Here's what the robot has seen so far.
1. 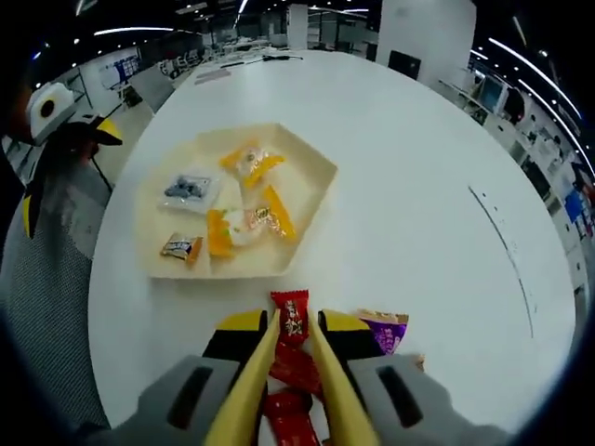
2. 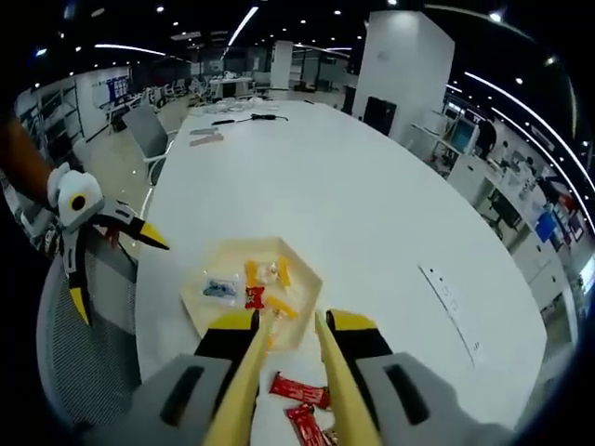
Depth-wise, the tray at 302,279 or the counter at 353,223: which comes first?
The tray.
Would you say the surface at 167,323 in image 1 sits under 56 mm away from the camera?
No.
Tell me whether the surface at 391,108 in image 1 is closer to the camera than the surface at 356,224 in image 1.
No.
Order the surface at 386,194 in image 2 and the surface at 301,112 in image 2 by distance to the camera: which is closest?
The surface at 386,194 in image 2.
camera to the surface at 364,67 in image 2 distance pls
~2231 mm.
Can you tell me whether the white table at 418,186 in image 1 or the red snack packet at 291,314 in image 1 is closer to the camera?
The red snack packet.
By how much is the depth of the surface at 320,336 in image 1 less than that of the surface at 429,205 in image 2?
482 mm.
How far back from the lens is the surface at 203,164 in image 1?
~225 mm.
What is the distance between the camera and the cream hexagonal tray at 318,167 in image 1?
~193 mm.
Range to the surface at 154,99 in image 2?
~3952 mm.
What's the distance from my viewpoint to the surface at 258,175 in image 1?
~187 mm.
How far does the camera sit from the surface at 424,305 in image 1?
~137 mm.
